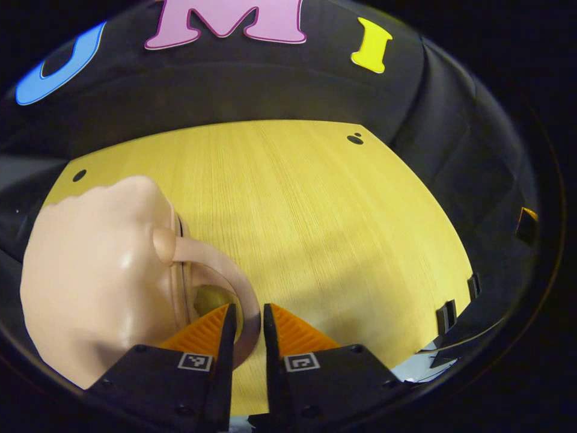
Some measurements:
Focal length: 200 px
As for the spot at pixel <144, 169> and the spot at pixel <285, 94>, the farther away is the spot at pixel <285, 94>.
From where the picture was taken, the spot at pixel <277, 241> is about 30.3 cm away.
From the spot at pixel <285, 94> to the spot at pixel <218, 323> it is 58.9 cm.
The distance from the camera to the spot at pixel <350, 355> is 6.4 cm.
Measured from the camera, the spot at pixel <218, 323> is 10.1 cm away.
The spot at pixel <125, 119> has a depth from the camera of 31.8 cm.
